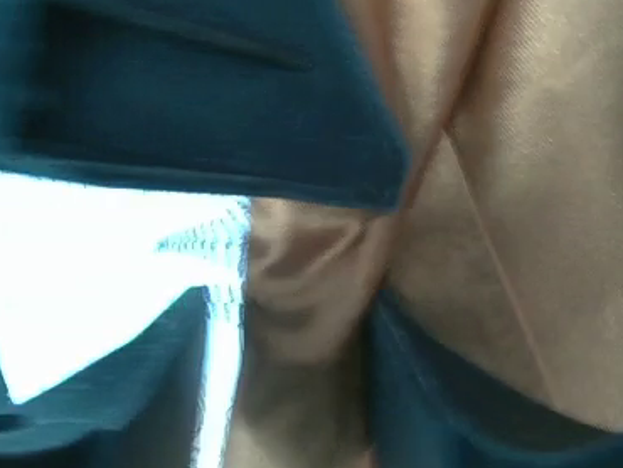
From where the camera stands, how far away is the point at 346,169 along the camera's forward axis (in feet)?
0.405

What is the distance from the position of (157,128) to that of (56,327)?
0.583 feet

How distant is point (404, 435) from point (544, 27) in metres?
0.080

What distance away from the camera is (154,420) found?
0.085m

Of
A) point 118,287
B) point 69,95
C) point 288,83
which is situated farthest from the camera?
point 118,287

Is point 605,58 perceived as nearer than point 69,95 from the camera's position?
No

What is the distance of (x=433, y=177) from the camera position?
144mm

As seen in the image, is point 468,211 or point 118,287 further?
point 118,287

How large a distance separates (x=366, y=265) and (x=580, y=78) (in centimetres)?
5.6

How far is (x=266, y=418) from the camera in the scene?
0.499 feet

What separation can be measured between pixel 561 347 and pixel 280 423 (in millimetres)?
63

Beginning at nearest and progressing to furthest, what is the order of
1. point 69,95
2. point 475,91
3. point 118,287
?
1. point 69,95
2. point 475,91
3. point 118,287

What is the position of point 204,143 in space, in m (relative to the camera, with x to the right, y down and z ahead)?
(-0.017, -0.014, 0.106)

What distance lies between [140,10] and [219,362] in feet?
0.417

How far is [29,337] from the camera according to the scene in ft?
0.874

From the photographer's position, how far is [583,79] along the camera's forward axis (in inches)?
4.80

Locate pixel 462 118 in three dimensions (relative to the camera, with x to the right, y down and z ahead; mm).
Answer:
(31, -24, 137)

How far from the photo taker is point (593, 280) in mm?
127

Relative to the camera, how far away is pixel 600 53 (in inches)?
4.69

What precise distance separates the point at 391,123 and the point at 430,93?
0.010m

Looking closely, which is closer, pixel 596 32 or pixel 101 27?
pixel 101 27

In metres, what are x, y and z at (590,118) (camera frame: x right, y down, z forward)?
(0.051, -0.021, 0.122)

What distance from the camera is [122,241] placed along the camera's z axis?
21.7 centimetres
